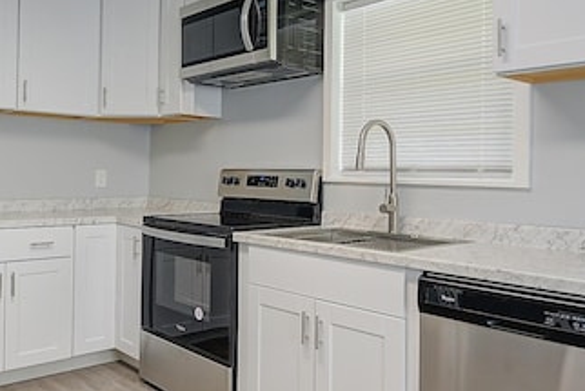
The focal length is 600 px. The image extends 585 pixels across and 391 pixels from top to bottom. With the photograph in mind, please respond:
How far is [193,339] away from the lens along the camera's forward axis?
285 cm

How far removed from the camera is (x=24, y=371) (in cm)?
306

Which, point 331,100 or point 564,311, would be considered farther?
point 331,100

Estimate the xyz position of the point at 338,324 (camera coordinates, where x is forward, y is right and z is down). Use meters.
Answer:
(2.22, 0.15, 0.46)

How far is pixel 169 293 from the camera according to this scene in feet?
9.84

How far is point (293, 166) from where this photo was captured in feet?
10.4

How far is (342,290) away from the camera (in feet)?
7.21

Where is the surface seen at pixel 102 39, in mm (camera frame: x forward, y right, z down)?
(3569, -1182, -974)

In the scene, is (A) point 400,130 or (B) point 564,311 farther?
(A) point 400,130

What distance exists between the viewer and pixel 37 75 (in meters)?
3.29

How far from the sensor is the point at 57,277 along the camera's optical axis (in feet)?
10.1

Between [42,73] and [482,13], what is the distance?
235cm

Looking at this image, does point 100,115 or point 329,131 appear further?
point 100,115

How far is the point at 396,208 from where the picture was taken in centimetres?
261

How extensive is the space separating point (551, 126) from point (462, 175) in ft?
1.27

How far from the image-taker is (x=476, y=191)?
2466 mm

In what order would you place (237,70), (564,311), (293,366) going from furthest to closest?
(237,70), (293,366), (564,311)

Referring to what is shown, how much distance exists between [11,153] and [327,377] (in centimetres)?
240

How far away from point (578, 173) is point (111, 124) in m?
2.85

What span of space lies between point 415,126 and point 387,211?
0.41 m

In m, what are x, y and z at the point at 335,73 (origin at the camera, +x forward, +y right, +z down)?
(2.95, 0.20, -0.59)

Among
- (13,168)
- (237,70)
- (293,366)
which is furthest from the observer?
(13,168)

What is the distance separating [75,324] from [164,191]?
1.15 metres
